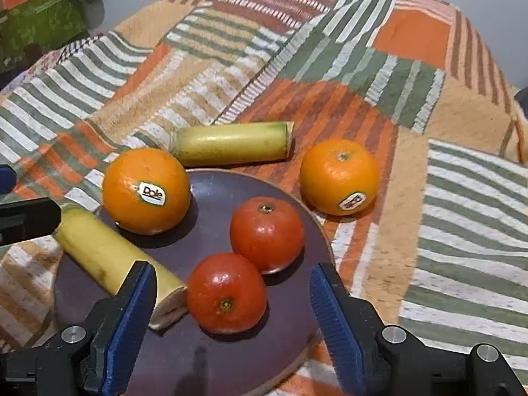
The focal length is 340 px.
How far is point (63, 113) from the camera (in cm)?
37.6
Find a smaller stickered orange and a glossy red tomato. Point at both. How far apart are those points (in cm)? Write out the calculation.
Smaller stickered orange: at (340, 177), depth ~ 23.0 cm
Glossy red tomato: at (228, 293), depth ~ 16.9 cm
Difference in the image plane ~ 10.1 cm
Depth difference = 23.0 - 16.9 = 6.1 cm
Straight-line distance = sqrt(difference in the image plane**2 + depth difference**2) = sqrt(10.1**2 + 6.1**2) = 11.8 cm
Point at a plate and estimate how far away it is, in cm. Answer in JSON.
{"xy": [160, 371], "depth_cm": 17.1}
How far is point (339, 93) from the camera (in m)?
0.35
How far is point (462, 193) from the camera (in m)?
0.25
